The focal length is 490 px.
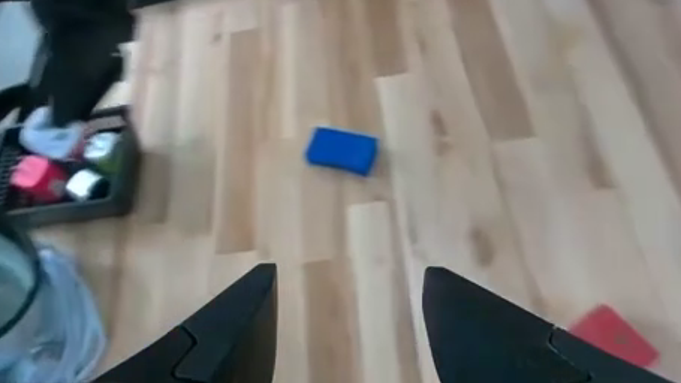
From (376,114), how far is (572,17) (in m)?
0.221

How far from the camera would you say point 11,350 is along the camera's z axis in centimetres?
33.5

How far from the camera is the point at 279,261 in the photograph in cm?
42.9

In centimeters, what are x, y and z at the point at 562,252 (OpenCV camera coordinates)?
(17.5, 4.8, 39.0)

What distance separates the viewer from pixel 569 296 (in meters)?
0.373

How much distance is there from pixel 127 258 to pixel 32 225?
118 mm

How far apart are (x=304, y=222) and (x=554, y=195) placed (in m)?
0.215

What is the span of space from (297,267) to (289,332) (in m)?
0.058

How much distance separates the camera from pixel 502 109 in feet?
1.525

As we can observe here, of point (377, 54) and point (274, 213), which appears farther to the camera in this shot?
point (377, 54)

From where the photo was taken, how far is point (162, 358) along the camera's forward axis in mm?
63

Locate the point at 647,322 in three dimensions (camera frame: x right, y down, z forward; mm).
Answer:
(221, 95, 355)

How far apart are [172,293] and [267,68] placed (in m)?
0.268

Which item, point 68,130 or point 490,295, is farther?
point 68,130

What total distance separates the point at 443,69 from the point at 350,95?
0.097 m

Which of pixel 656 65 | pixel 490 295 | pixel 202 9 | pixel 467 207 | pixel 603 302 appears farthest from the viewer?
pixel 202 9

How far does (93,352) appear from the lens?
41.1 cm

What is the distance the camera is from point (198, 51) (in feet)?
1.903

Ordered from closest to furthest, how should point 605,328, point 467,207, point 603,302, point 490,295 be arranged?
point 490,295 < point 605,328 < point 603,302 < point 467,207

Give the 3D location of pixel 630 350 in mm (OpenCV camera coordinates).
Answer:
(191, 105, 324)

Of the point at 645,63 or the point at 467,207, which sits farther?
the point at 645,63

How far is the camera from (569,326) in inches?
14.28

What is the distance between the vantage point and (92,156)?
0.481 metres
